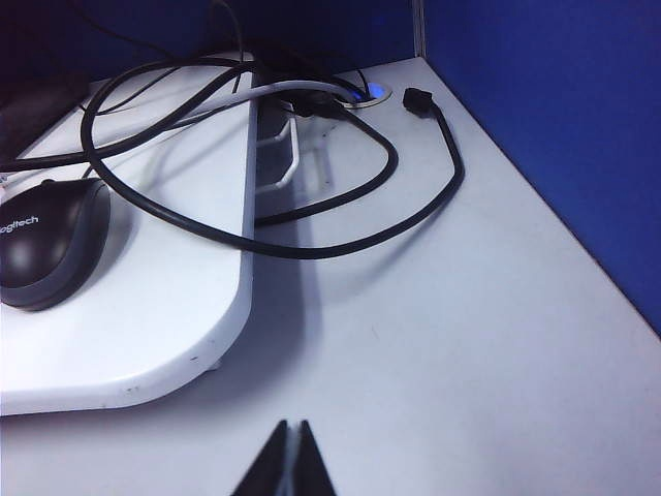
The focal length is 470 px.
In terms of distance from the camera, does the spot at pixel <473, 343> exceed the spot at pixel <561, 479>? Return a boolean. True
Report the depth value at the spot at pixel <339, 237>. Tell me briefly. 0.331 meters or so.
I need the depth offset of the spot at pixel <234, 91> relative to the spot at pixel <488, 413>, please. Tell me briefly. Around 0.205 meters deeper.
